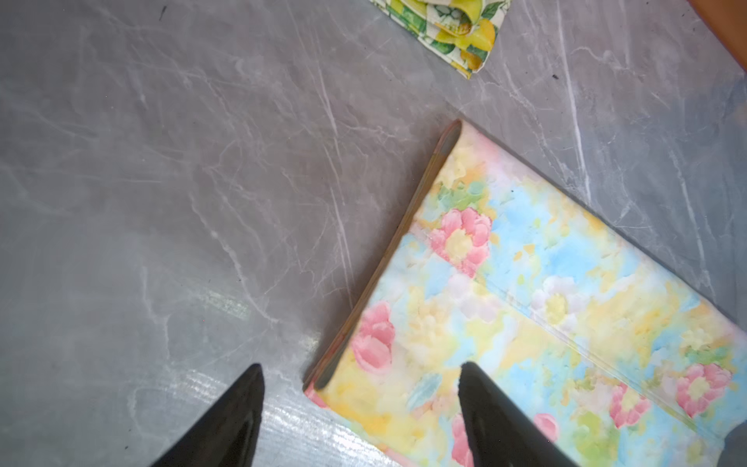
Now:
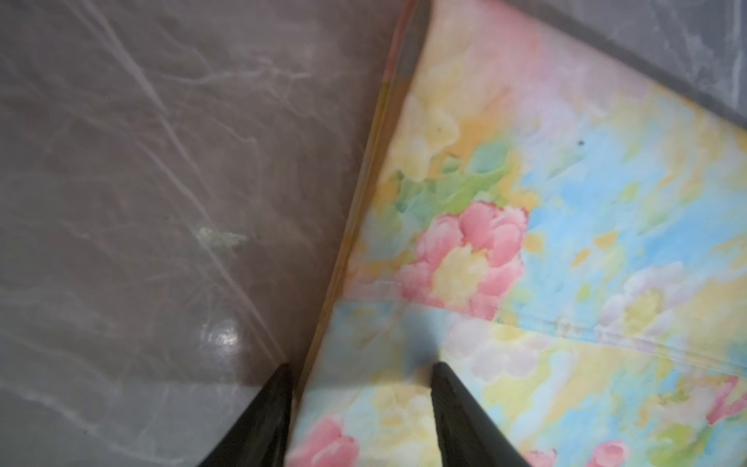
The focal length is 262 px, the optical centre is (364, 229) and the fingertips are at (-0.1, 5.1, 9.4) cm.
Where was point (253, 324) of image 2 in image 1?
[341, 243]
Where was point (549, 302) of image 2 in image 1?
[502, 278]
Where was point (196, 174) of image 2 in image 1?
[340, 163]
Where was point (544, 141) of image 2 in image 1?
[497, 186]
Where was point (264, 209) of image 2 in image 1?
[363, 186]
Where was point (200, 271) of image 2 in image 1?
[327, 207]
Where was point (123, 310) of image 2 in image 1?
[286, 215]
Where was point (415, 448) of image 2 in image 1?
[423, 350]
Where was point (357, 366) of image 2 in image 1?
[404, 277]
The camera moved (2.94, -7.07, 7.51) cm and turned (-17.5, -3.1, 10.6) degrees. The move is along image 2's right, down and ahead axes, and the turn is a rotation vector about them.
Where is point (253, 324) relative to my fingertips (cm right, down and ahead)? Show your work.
Same point in image 1: (341, 243)
Lens distortion: small
Corrected for the turn = (341, 243) rotated by (17.5, 3.1, -10.6) degrees = (350, 165)
Shift in y = 165 - 324 = -159 px
Pixels from centre = 165 - 229 = -64 px
Depth = (focal length * move down - pixels from centre * move ahead) / shift = (262 * (-7.07) - (-64) * 7.51) / (-159) = (-1852.34 - (-480.64)) / (-159) = -1371.7 / (-159) = 8.6 cm
Right of the camera ~ -3.7 cm
Down from the camera ~ 2.9 cm
From the fingertips = (right, down, depth) - fingertips = (-3.7, 2.9, 8.6) - (-0.1, 5.1, 9.4) = (-3.6, -2.2, -0.8) cm
Would the fingertips close on that exact spot? no
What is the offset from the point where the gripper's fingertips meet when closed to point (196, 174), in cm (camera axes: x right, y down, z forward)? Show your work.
Same point in image 1: (340, 163)
Lens distortion: small
Corrected for the turn = (340, 163) rotated by (17.5, 3.1, -10.6) degrees = (331, 74)
Shift in x = 331 - 196 = 135 px
Pixels from centre = 331 - 364 = -33 px
Depth = (focal length * move right - pixels from centre * move ahead) / shift = (262 * 2.94 - (-33) * 7.51) / 135 = (770.28 - (-247.83)) / 135 = 1018.11 / 135 = 7.5 cm
Right of the camera = (x - centre x) * depth / focal length = (196 - 364) * 7.5 / 262 = -4.8 cm
Down from the camera = (y - centre y) * depth / focal length = (174 - 229) * 7.5 / 262 = -1.6 cm
From the fingertips = (right, down, depth) - fingertips = (-4.8, -1.6, 7.5) - (-0.1, 5.1, 9.4) = (-4.7, -6.7, -1.9) cm
Would the fingertips close on that exact spot? no
